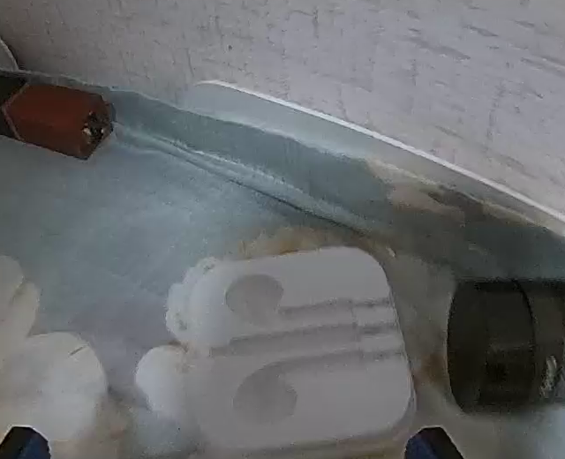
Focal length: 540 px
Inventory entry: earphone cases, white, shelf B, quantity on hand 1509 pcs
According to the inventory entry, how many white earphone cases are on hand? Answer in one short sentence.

There are 1509 pcs on hand.

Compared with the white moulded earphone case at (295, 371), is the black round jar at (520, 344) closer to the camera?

Yes.

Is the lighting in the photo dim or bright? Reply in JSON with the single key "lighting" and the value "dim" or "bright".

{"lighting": "dim"}

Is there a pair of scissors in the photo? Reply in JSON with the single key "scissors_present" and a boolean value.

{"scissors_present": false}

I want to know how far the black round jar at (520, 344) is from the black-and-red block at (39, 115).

0.188 m.

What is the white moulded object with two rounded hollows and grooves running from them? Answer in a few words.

An earphone case

